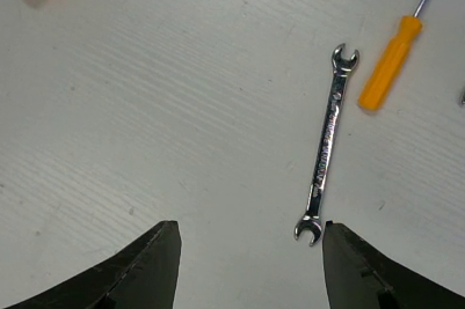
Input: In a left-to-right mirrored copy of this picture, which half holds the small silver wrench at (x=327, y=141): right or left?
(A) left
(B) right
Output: A
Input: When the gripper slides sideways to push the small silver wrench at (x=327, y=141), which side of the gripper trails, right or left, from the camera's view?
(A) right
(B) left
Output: B
